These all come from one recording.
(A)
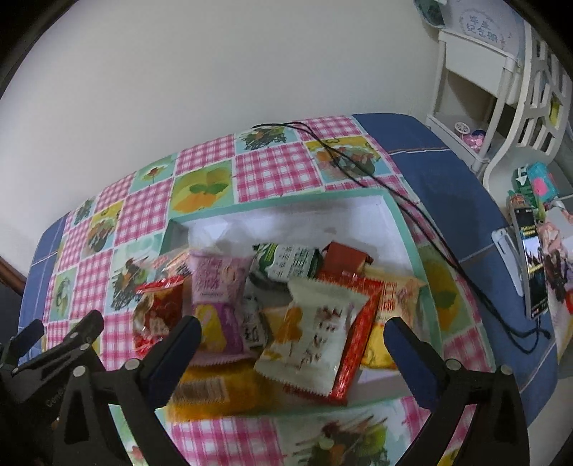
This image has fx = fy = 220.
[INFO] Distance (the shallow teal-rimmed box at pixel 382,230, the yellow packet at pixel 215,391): 9.5 inches.
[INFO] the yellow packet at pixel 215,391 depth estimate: 5.2 inches.
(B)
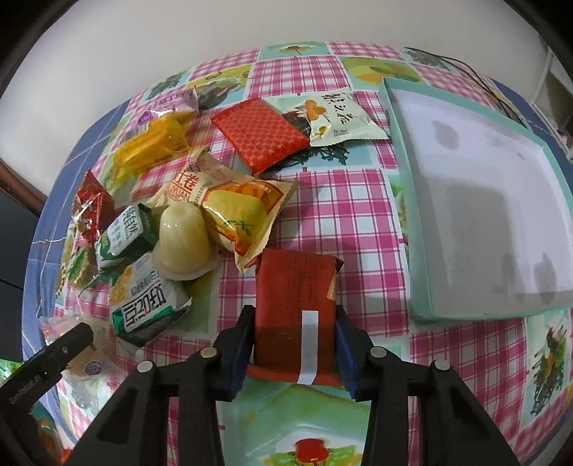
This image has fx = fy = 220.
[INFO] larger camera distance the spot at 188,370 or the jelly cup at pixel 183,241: The jelly cup at pixel 183,241.
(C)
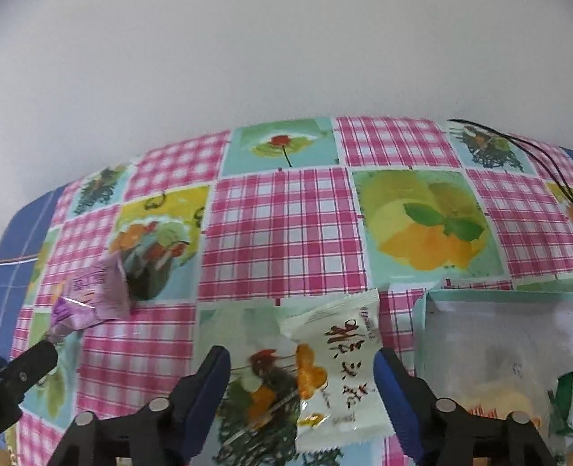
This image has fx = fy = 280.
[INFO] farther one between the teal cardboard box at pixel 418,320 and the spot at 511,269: The spot at 511,269.
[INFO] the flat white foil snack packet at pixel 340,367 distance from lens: 5.2 inches.
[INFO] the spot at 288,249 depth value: 7.9 inches.
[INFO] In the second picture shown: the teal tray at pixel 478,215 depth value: 5.1 inches.
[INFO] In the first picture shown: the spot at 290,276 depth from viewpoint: 7.0 inches.
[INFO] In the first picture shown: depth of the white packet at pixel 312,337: 6.1 inches.
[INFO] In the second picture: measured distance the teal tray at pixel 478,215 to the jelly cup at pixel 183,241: 8.6 inches.
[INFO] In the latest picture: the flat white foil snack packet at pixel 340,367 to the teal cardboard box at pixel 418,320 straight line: 2.0 inches.
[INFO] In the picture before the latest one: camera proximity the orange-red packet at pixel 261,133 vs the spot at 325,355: The spot at 325,355.
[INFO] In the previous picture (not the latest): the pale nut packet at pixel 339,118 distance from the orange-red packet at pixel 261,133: 2.7 inches.
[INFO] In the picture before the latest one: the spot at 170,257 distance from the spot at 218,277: 1.4 inches.
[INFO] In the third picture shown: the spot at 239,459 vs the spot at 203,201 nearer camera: The spot at 239,459.
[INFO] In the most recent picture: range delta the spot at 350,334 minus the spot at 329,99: -5.7 inches.
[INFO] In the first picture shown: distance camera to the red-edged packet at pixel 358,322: 6.6 inches.
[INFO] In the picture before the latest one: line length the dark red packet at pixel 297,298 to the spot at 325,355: 1.3 inches.
